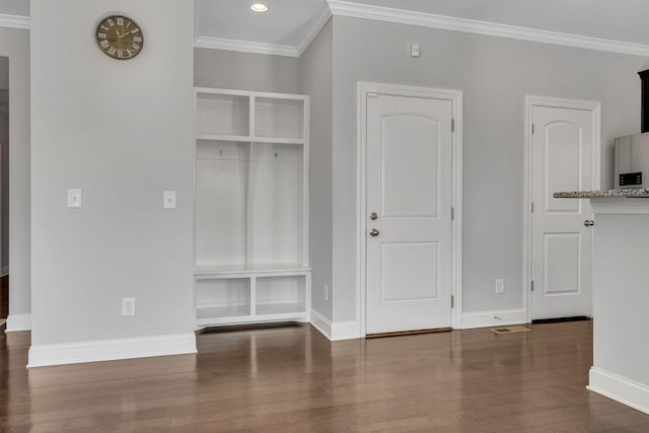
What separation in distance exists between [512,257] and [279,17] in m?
3.01

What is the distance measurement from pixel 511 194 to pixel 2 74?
5.47 m

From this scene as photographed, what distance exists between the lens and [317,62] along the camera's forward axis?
4.01 meters

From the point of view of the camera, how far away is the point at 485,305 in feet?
13.3

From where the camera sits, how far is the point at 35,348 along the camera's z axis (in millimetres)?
2982

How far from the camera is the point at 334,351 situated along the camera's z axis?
3.33m

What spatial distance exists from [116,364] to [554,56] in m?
4.57

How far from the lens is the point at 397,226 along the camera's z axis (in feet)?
12.5

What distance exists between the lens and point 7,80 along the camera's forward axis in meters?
5.28

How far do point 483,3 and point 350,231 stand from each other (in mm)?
2136

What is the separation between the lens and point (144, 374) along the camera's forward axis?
2834 mm

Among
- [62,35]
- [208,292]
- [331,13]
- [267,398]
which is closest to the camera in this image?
[267,398]

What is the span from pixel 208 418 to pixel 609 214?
2.42 meters

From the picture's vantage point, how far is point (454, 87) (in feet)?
13.0

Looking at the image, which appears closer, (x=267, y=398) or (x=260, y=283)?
(x=267, y=398)

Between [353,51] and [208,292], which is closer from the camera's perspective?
[353,51]

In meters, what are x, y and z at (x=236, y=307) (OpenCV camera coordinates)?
(-0.85, 0.88, 4.31)

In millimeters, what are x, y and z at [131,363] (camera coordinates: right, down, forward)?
(-1316, 1002, 3035)

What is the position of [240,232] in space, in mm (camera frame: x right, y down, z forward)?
(-840, 163, 4473)

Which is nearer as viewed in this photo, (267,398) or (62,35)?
(267,398)

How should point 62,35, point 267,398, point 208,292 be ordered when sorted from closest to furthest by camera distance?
point 267,398 → point 62,35 → point 208,292

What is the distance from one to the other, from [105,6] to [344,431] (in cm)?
310

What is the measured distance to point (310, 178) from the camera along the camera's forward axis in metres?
4.22
